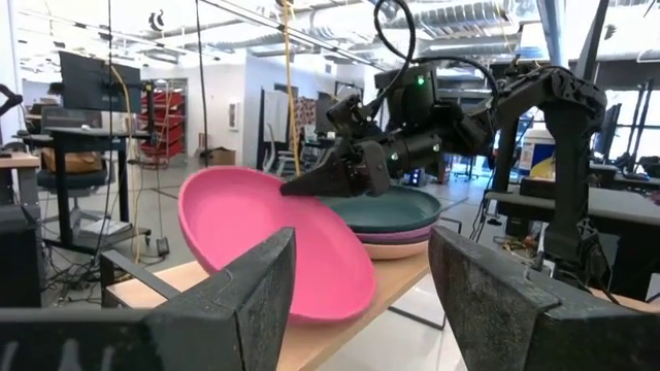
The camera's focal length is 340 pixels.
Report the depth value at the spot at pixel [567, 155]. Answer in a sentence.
In camera coordinates, the spot at pixel [567, 155] has a depth of 566 mm.
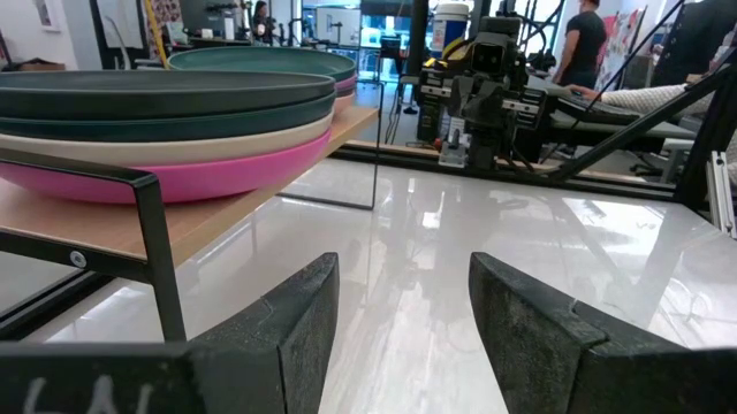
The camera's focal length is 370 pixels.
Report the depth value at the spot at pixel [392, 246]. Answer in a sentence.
In camera coordinates, the spot at pixel [392, 246] has a depth of 474 mm.
